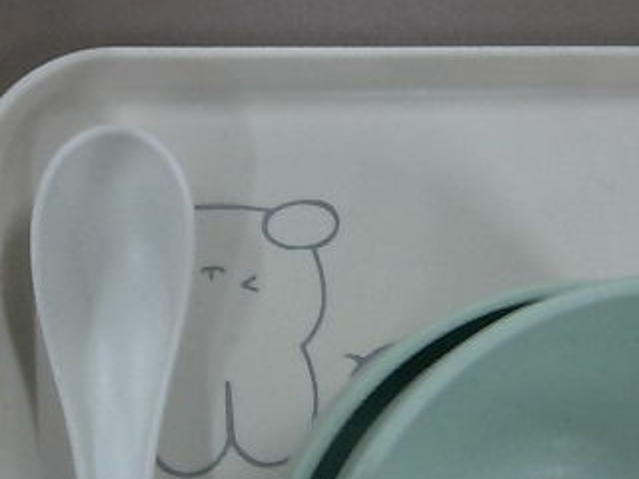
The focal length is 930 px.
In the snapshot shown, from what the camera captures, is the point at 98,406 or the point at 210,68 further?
the point at 210,68

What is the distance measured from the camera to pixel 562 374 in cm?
20.3

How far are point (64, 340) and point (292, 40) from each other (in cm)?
9.5

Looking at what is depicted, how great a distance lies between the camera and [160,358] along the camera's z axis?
20.4 centimetres

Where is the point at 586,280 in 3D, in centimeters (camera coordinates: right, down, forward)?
(6.9, 1.0, 25.2)

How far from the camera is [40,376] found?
208mm

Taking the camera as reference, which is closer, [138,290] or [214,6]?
[138,290]

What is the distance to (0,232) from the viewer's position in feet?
0.676

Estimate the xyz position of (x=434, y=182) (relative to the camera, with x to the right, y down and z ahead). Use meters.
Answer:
(0.029, -0.015, 0.242)

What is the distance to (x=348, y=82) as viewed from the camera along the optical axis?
0.235 meters

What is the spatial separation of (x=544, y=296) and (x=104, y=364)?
11.3cm

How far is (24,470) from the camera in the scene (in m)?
0.205

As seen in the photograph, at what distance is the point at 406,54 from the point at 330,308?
0.218 feet

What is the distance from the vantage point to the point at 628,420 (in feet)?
0.700

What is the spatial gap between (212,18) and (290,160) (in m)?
0.041

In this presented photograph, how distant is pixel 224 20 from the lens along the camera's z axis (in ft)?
0.759
